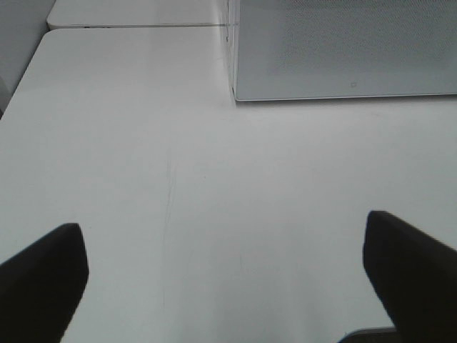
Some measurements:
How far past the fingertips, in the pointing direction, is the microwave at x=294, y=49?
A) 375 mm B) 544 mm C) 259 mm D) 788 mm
A) 375 mm
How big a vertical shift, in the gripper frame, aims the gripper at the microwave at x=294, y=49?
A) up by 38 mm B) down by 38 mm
A) up by 38 mm
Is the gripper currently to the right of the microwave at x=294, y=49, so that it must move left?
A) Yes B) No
B) No
